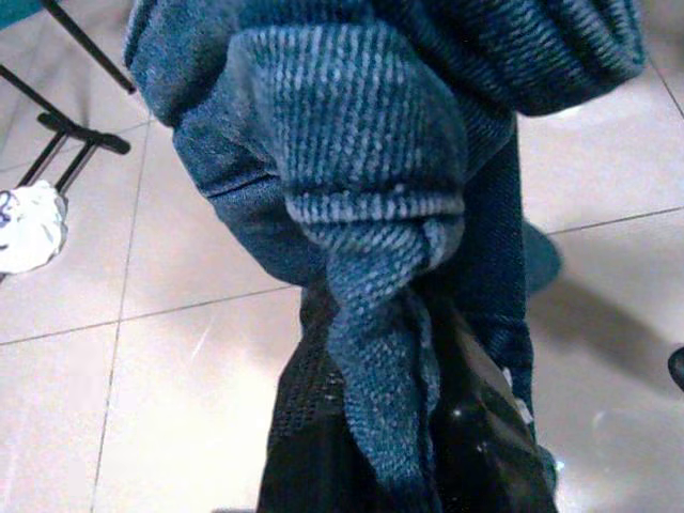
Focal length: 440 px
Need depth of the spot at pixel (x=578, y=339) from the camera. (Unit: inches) 24.8 in or so.
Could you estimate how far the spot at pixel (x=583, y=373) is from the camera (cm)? Approximately 61.1 cm.
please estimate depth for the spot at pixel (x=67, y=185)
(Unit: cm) Estimated at 104.4 cm.
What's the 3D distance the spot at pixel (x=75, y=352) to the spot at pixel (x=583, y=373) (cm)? ~91.8 cm
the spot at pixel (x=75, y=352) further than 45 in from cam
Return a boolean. False
